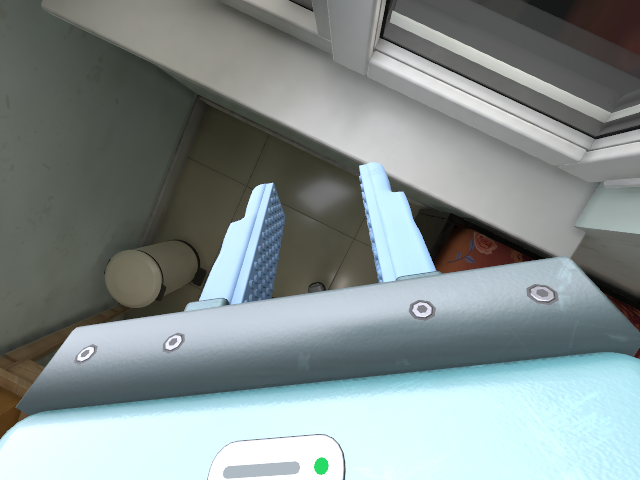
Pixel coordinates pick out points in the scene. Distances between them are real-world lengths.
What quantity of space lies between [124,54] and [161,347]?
1264 millimetres

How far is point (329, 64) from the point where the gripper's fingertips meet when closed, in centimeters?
51.1

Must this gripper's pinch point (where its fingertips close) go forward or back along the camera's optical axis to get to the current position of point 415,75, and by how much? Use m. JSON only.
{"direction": "forward", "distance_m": 0.316}

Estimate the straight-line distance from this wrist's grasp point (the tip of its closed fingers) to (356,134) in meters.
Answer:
0.467

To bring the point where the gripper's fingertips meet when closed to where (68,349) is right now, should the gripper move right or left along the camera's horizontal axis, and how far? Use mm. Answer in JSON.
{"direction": "left", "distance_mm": 56}

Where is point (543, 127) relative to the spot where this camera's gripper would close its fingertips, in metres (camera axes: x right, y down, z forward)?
(0.324, -0.140, 0.310)

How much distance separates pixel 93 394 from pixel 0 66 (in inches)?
40.76

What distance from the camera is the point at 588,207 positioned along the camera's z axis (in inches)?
21.84

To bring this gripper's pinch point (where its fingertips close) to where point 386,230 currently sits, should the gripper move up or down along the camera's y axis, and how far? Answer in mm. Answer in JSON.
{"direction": "down", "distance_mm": 20}

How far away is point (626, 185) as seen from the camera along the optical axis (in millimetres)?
445

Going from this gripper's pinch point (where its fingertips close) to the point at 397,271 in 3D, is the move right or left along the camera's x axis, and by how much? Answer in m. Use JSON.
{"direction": "right", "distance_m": 0.021}

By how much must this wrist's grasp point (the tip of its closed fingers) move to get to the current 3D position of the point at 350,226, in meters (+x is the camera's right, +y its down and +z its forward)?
(0.152, -0.044, 1.430)

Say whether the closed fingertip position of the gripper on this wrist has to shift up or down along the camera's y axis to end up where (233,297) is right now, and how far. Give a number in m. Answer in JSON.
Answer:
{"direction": "down", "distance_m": 0.039}

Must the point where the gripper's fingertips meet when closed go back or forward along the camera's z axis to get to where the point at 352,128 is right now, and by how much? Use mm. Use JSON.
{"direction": "forward", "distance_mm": 429}

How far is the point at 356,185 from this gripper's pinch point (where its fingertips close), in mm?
1435

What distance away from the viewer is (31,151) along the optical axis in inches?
34.32

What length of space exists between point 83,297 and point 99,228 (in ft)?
1.121

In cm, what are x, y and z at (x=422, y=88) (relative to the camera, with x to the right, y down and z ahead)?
(15.2, -22.5, 47.2)

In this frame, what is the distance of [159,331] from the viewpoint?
0.069m

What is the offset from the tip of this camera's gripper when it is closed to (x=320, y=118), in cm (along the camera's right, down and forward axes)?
(0.1, -20.0, 43.2)
